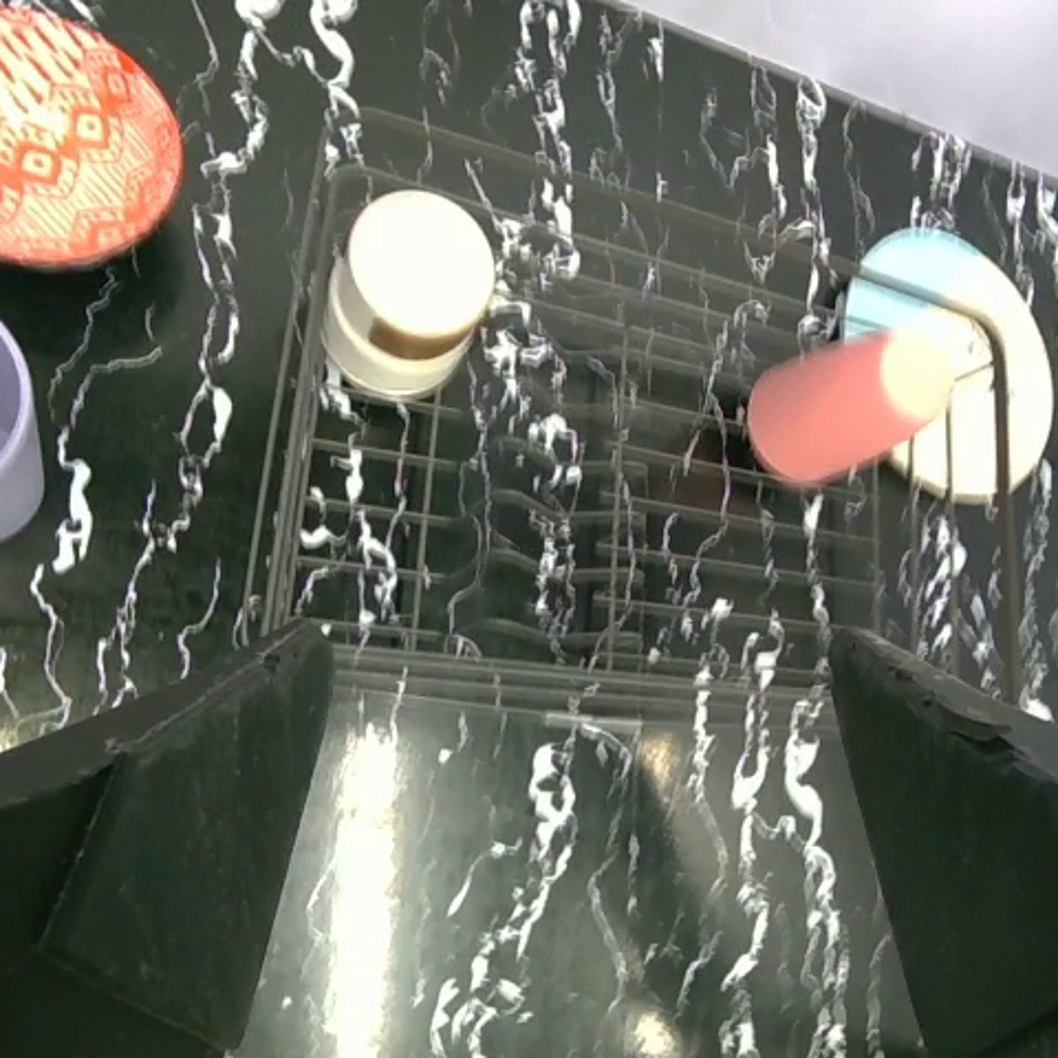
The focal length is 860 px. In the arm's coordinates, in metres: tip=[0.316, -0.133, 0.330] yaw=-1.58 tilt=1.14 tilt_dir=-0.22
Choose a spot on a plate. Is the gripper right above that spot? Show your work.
Plate: at (31, 137)
Where the gripper would land: (322, 701)
Gap right in the image ≈ -0.159 m
Gap up in the image ≈ 0.259 m
Image right, in the arm's axes = (cos(yaw), sin(yaw)) = (cos(-1.58), sin(-1.58)) = (-0.009, -1.000)
Image up, in the arm's axes = (-sin(yaw), cos(yaw)) = (1.000, -0.009)
Move = gap right × image right + gap up × image up = -0.159 × (-0.009, -1.000) + 0.259 × (1.000, -0.009) = (0.260, 0.157) m
Target = tip + move = (0.316, -0.133) + (0.260, 0.157) = (0.576, 0.024) m
Length of the move = √(0.260² + 0.157²) = 0.304 m
Lined up (within 0.02 m)? 0.304 ≥ 0.02, so no
